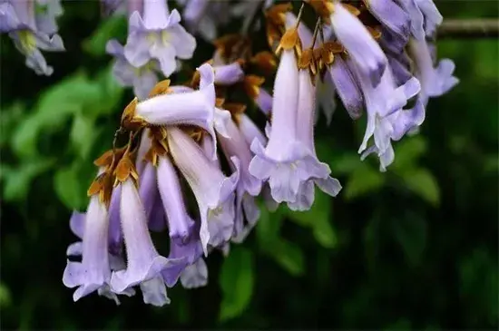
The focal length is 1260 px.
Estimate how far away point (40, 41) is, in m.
0.610
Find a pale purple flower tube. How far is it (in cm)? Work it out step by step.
Location: (284, 141)
Endpoints: (282, 200), (286, 50)
Size in pixels = √((286 - 282)² + (200 - 50)²) = 150 px
True size ≈ 6.3 cm
Distance = focal length · true size / size in pixels = 1260 · 6.3 / 150 = 52.9 cm
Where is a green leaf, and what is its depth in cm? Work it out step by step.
Location: (236, 283)
Endpoints: (229, 318), (241, 248)
Size in pixels = √((241 - 229)² + (318 - 248)²) = 71 px
True size ≈ 4.1 cm
Distance = focal length · true size / size in pixels = 1260 · 4.1 / 71 = 72.8 cm
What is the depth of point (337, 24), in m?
0.521
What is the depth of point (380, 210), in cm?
81.0
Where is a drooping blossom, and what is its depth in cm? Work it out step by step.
Location: (308, 141)
Endpoints: (304, 69), (311, 205)
Size in pixels = √((311 - 304)² + (205 - 69)²) = 136 px
True size ≈ 5.8 cm
Distance = focal length · true size / size in pixels = 1260 · 5.8 / 136 = 53.7 cm
